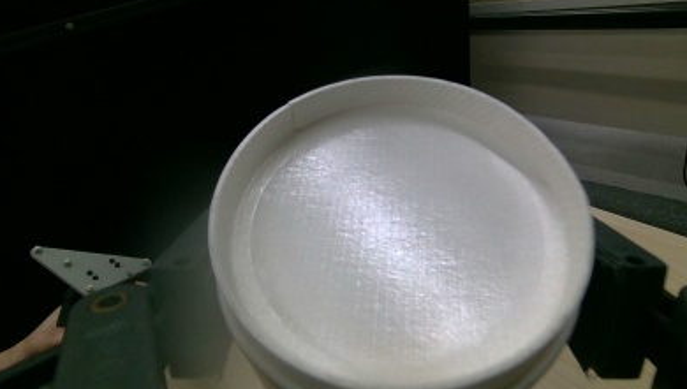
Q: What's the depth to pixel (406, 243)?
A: Somewhere near 7.5 cm.
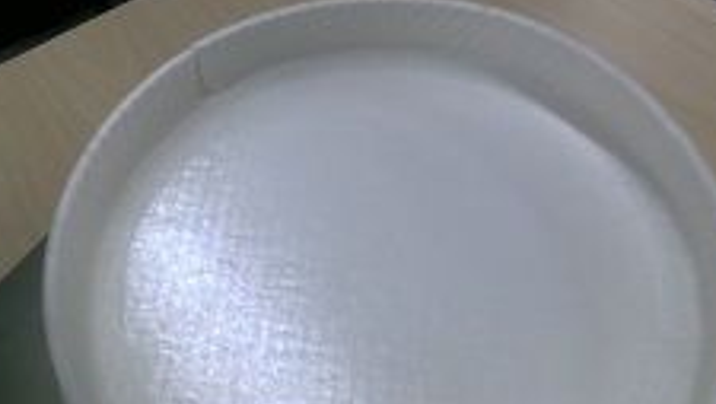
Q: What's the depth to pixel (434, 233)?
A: Somewhere near 7.9 cm.
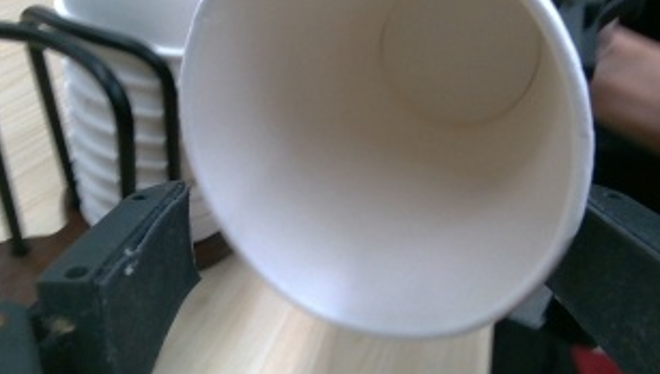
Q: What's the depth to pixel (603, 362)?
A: Somewhere near 33.8 cm.
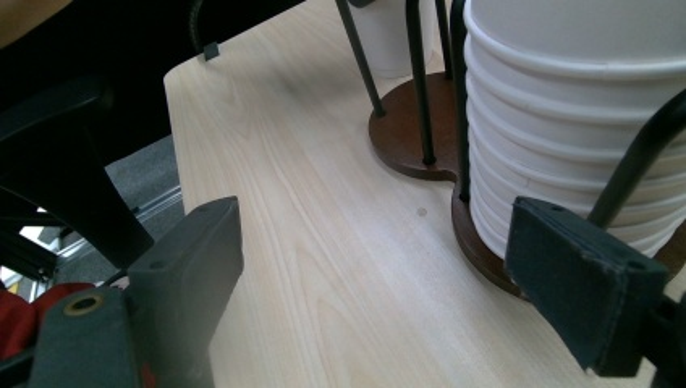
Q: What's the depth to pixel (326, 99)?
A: Somewhere near 32.7 cm.
